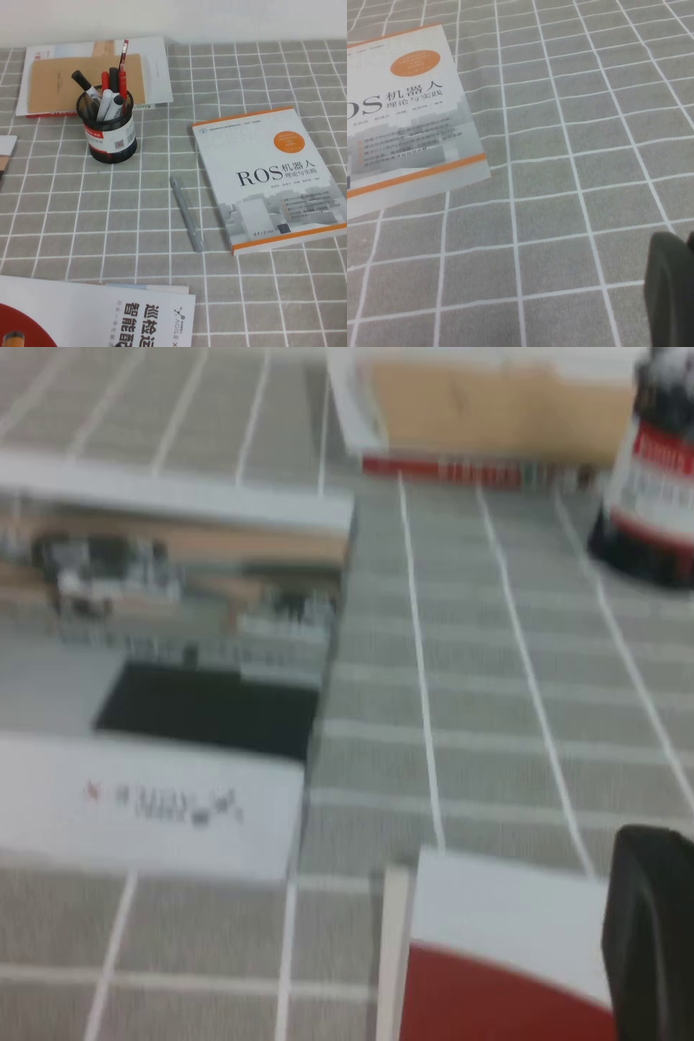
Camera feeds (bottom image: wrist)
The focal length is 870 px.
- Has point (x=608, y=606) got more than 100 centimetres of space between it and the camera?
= no
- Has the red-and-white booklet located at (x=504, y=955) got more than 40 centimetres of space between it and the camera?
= no
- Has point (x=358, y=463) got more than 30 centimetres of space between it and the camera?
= yes
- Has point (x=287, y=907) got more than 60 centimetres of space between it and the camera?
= no
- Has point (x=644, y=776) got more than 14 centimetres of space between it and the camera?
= yes
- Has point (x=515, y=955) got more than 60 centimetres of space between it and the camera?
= no
